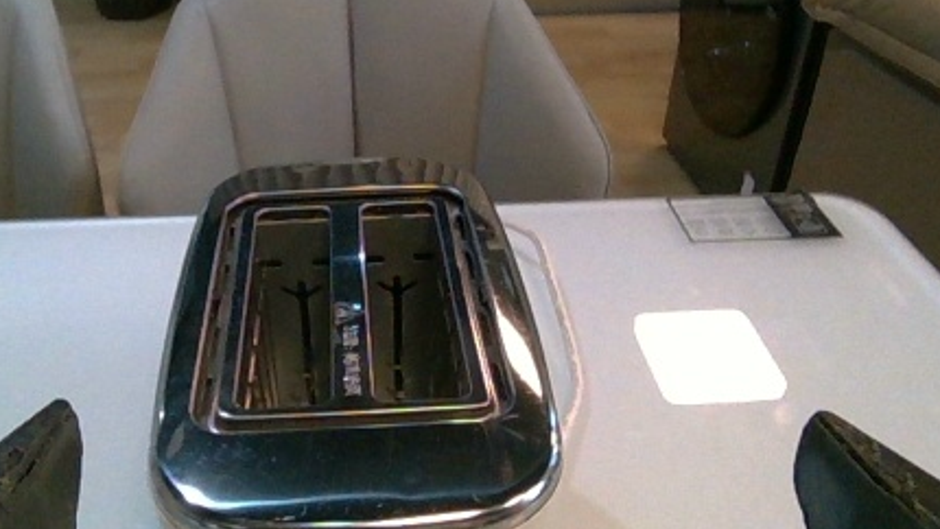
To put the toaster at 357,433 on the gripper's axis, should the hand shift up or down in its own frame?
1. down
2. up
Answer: 1. down
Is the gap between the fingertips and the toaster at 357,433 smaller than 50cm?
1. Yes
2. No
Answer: 1. Yes
